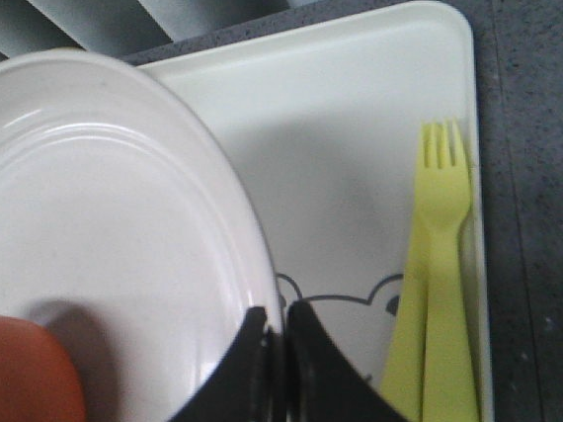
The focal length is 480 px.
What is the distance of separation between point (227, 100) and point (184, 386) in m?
0.220

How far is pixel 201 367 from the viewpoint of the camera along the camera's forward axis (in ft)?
0.451

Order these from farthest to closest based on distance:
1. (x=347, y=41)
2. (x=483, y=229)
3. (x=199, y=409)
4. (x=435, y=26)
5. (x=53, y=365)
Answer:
1. (x=347, y=41)
2. (x=435, y=26)
3. (x=483, y=229)
4. (x=53, y=365)
5. (x=199, y=409)

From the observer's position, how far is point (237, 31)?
0.351 meters

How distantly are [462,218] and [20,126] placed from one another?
0.179 meters

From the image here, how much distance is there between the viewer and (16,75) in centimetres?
15.8

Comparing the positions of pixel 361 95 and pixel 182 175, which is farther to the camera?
pixel 361 95

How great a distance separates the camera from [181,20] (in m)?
0.359

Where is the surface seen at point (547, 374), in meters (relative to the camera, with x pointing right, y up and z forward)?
(0.101, -0.062, 0.185)

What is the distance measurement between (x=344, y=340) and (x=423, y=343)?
37 millimetres

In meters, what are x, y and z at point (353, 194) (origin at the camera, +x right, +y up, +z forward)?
(0.037, 0.009, 0.250)

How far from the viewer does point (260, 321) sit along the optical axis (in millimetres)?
103

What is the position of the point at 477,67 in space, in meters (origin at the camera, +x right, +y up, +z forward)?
(0.101, 0.074, 0.252)

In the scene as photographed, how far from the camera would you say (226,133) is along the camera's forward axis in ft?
1.014

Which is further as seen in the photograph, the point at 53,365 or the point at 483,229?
the point at 483,229

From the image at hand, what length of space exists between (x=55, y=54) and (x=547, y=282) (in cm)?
19.9

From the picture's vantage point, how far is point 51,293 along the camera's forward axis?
6.37 inches

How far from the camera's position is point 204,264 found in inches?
5.54

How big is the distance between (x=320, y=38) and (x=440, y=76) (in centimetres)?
8.4

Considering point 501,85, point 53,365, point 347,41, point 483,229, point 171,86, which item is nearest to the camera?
point 53,365

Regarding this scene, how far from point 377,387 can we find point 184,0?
29.1 cm

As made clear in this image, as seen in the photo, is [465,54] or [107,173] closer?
[107,173]

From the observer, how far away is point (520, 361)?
7.50 inches
